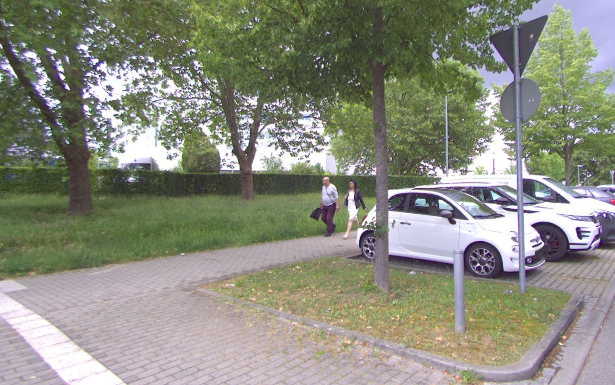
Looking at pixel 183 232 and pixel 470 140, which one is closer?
pixel 183 232

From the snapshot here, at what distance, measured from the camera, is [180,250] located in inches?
355

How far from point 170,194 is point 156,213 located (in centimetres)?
824

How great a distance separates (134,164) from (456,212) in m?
19.7

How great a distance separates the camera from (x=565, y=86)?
15809 millimetres

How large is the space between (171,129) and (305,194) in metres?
8.64

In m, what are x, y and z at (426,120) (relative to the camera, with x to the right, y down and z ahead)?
(8.84, -5.15, 29.33)

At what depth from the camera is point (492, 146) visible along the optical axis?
101 feet

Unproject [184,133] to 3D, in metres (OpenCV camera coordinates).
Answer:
(-7.34, -3.42, 23.96)

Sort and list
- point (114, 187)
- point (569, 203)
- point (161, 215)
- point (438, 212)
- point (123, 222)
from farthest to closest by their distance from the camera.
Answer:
point (114, 187)
point (161, 215)
point (123, 222)
point (569, 203)
point (438, 212)

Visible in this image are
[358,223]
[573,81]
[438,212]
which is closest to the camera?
[358,223]

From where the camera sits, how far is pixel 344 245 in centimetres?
972

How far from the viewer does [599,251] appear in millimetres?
8999

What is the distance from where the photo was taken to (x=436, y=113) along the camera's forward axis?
27.9 meters

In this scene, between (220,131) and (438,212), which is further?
(220,131)

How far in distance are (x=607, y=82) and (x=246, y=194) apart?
1663 cm

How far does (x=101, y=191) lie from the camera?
2002cm

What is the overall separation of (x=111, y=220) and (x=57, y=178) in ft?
33.6

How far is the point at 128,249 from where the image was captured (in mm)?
8692

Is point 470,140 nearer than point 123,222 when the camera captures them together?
No

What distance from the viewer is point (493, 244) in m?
6.61

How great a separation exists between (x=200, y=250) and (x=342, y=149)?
41.2 metres

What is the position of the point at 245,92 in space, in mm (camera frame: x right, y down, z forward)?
(-885, -1371, 5662)
